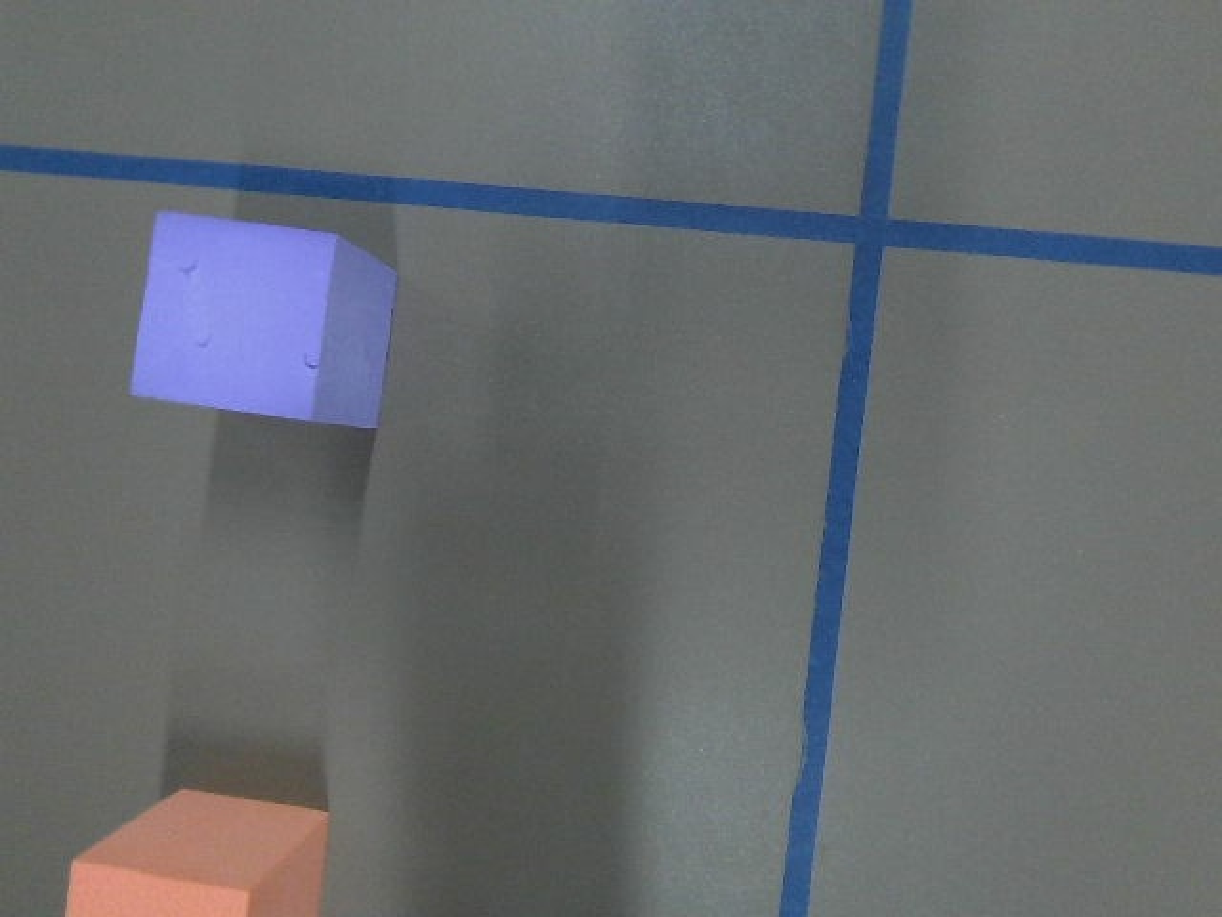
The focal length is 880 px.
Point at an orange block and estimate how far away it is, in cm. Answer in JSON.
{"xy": [191, 860], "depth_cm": 28.3}
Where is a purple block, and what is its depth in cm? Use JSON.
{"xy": [256, 316], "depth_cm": 27.6}
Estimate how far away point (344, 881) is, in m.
0.339
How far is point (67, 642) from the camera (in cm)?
34.7
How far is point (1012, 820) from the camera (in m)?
0.321
